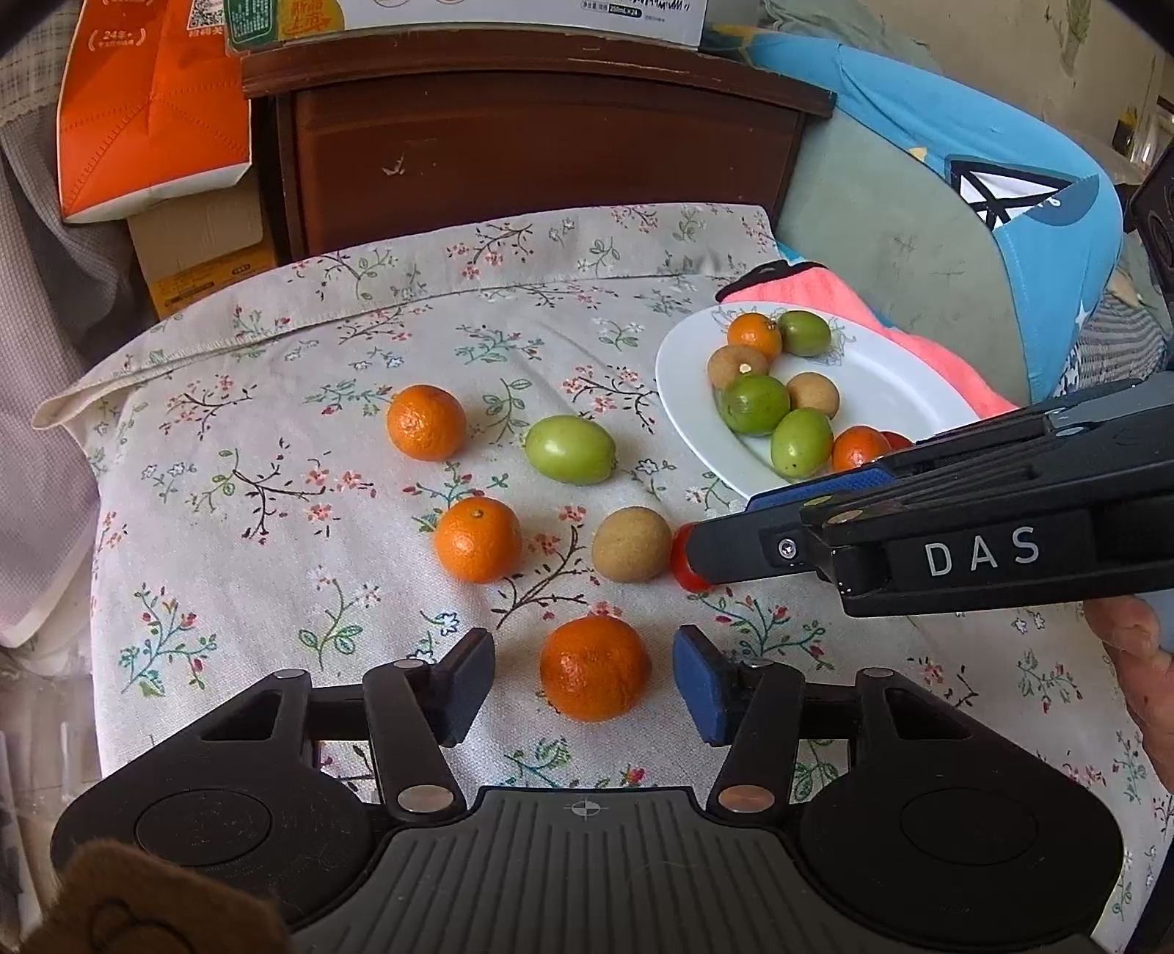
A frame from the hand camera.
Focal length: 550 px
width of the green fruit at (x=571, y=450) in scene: 37 mm
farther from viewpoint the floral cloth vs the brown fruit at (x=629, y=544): the floral cloth
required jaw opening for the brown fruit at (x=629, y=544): 27 mm
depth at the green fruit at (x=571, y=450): 212 mm
